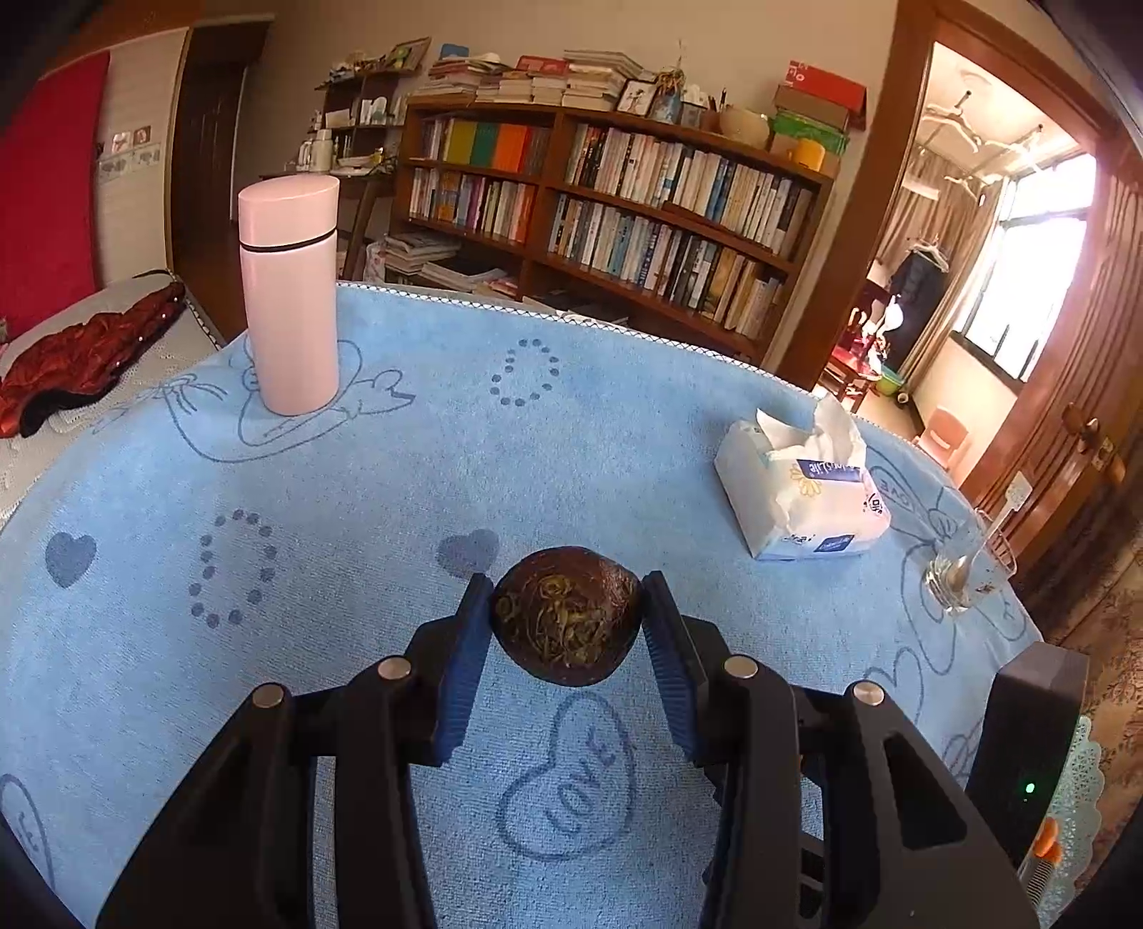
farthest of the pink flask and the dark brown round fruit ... pink flask
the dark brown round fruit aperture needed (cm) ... 3.9
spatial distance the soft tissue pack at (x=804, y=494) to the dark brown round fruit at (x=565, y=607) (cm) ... 20.9
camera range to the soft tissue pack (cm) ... 25.0
